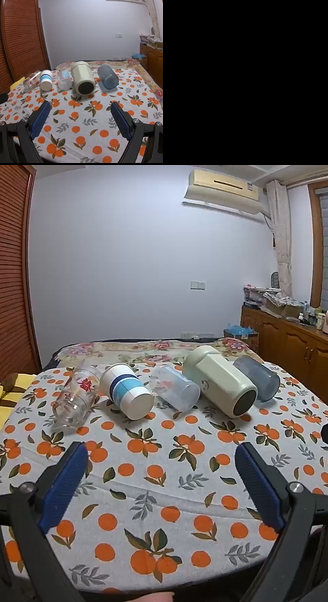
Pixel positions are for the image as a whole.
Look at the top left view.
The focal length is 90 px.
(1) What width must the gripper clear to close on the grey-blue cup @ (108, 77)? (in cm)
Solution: Close to 5.9 cm.
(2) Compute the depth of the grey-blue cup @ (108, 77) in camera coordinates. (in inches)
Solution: The grey-blue cup @ (108, 77) sits about 11.8 in away.
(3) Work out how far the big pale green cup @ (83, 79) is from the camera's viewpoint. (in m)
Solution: About 0.279 m.
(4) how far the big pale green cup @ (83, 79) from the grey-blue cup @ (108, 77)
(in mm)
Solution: 89 mm or so.
